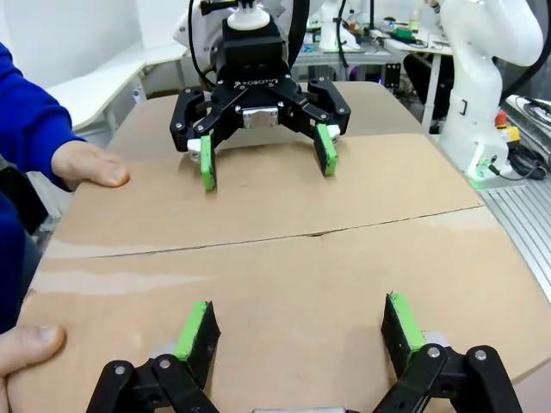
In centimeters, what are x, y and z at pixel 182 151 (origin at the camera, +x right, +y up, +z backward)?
(-7.8, 5.0, -25.0)

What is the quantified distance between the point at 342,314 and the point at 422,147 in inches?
7.69

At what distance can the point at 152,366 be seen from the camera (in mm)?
93

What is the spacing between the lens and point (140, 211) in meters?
0.225

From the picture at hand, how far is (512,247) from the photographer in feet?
0.530

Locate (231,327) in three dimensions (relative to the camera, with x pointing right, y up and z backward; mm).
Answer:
(-21, -55, -141)

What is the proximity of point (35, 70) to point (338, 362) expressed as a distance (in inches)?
67.53

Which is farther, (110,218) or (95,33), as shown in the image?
(95,33)

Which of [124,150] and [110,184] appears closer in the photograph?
[110,184]

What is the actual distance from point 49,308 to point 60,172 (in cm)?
17.2

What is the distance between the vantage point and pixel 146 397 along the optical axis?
0.289 feet

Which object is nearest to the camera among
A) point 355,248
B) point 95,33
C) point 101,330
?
point 101,330

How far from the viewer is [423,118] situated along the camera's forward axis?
196.8 centimetres

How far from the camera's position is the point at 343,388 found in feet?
0.379

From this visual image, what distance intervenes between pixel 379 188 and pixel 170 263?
15.7cm

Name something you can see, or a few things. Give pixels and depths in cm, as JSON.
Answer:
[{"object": "lid", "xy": [284, 259], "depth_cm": 17.2}]

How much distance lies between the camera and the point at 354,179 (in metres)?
0.237

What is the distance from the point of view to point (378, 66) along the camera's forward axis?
163.0 centimetres
